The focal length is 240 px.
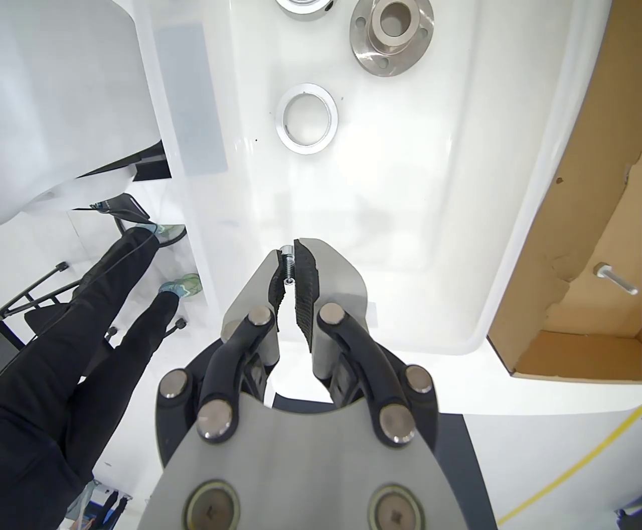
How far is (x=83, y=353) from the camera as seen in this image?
0.64 meters

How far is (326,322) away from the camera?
83 millimetres

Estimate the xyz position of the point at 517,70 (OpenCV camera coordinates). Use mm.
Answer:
(154, -137, 156)

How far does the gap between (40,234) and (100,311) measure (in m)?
0.99

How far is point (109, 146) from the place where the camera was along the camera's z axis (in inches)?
8.53

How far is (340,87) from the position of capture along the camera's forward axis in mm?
179

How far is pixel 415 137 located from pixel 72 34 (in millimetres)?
276

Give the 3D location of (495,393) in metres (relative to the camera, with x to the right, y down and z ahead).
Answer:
(0.264, 0.189, 0.316)

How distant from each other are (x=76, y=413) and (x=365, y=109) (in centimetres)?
91.1

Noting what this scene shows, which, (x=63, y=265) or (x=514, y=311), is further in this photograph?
(x=63, y=265)

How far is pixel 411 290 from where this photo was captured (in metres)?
0.26

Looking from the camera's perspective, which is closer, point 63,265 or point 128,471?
point 63,265

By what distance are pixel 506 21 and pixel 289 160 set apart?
187 mm

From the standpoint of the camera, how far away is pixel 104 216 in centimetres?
108.8

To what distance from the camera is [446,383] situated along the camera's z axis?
1.063 feet

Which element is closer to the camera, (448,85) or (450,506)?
(450,506)

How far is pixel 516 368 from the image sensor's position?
20.8 centimetres

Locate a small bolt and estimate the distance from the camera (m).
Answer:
[287, 261], 0.125 m
